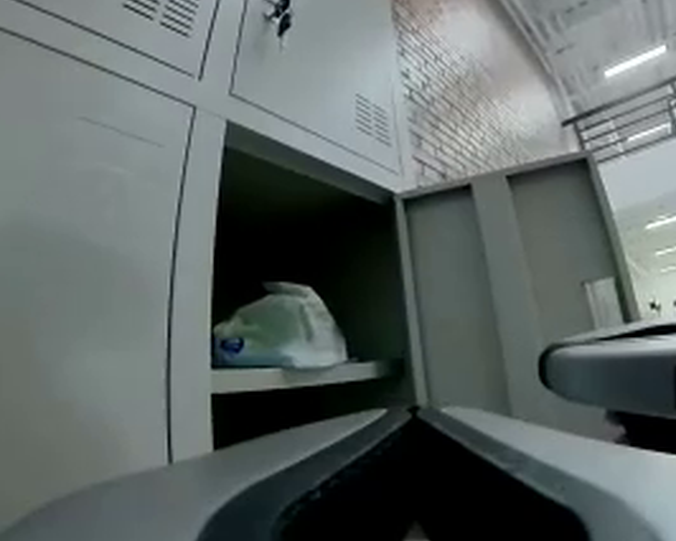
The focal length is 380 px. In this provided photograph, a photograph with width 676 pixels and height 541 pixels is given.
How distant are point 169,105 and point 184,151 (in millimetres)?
41

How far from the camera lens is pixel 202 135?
0.31m

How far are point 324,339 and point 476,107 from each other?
2105 millimetres

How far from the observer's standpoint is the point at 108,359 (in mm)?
229

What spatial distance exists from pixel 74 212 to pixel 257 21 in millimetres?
291

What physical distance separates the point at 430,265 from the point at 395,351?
11.6cm

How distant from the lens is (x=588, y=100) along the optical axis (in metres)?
4.95

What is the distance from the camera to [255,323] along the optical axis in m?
0.43

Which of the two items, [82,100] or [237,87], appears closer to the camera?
[82,100]

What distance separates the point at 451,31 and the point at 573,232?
2311 millimetres

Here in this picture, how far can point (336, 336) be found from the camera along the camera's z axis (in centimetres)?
42.2

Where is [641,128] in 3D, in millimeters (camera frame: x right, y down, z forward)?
(3949, -1834, 3849)

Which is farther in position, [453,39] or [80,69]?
[453,39]

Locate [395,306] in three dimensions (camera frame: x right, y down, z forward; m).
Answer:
(0.070, 0.045, 0.473)

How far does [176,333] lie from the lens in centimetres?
26.5

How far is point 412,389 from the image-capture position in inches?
17.08

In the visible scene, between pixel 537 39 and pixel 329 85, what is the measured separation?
19.659 ft

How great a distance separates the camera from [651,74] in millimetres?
4301

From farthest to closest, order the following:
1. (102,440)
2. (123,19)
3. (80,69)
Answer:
(123,19), (80,69), (102,440)

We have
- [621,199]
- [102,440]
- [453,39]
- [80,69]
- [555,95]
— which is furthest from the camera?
[555,95]

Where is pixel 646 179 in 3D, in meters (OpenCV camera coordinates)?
(3.487, -0.997, 3.420)

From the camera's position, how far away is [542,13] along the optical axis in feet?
14.23

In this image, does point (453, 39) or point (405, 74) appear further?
point (453, 39)
